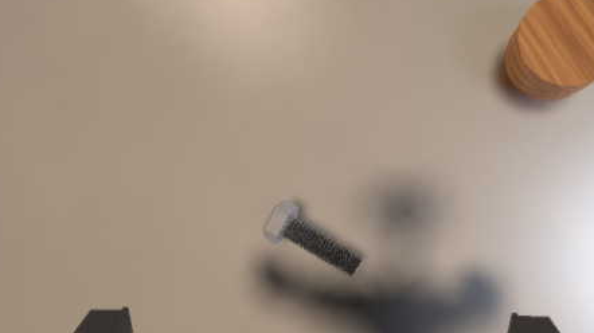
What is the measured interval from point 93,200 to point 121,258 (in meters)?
0.03

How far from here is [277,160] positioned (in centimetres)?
19.2

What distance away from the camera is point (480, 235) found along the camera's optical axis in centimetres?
17.0

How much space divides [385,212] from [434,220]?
0.02 meters

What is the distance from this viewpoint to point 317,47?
19.2 cm

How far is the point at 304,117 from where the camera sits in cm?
19.1

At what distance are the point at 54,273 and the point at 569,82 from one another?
229mm

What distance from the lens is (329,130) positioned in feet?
0.62

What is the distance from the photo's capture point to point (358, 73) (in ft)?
0.61

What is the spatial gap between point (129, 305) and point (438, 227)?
0.14 meters

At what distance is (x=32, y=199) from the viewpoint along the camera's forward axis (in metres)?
0.22

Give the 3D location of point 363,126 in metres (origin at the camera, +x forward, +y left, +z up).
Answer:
(0.185, -0.028, 0.017)

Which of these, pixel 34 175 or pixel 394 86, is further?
pixel 34 175

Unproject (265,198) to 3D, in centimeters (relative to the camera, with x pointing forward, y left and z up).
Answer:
(19.2, 1.3, -1.4)

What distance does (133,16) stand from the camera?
0.21 m

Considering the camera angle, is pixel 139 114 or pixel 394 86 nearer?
pixel 394 86

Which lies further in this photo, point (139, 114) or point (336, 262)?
point (139, 114)
